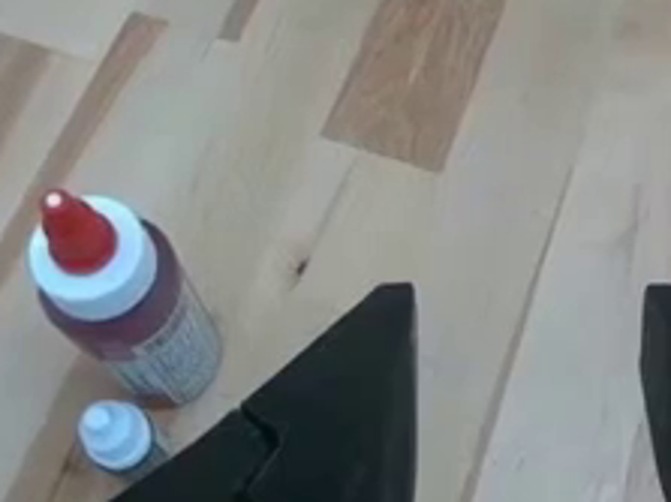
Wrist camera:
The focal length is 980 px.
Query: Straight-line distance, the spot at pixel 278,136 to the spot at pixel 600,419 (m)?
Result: 0.148m
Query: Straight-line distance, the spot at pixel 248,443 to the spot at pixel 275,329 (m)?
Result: 0.257m
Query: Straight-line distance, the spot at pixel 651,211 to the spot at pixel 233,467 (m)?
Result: 0.295m
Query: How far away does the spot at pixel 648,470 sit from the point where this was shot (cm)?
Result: 30.6cm
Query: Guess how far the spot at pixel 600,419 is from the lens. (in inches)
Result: 12.3in
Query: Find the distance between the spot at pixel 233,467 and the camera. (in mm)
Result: 69mm
